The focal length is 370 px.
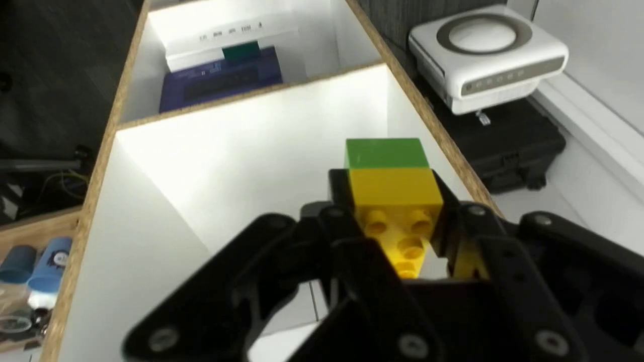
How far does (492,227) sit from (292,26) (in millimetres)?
530

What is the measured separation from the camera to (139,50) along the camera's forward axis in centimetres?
45.8

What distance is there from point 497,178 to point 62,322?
151.0 cm

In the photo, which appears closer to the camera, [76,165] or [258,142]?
[258,142]

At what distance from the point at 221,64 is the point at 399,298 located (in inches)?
21.68

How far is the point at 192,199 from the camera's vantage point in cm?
43.6

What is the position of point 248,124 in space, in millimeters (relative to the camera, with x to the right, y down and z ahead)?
(-76, -59, 375)

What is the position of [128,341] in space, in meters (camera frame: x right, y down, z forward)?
(-0.039, 0.032, 0.074)

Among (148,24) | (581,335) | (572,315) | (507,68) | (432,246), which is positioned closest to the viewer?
(581,335)

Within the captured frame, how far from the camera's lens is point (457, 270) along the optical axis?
121mm

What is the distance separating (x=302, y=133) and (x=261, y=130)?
0.043 meters

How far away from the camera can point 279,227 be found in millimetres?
115

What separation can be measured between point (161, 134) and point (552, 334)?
1.187 ft

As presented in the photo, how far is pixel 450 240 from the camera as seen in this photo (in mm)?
133

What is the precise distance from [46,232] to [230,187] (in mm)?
745

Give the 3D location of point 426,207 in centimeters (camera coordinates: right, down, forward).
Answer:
(3.9, 1.0, 13.8)

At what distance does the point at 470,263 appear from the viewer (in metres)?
0.103

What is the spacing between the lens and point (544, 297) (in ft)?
0.258

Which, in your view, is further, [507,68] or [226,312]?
[507,68]

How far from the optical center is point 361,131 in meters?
0.405

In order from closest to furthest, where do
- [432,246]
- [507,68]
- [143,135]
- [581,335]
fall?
1. [581,335]
2. [432,246]
3. [143,135]
4. [507,68]

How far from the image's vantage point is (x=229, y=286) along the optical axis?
90 mm

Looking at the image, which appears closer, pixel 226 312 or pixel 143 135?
pixel 226 312
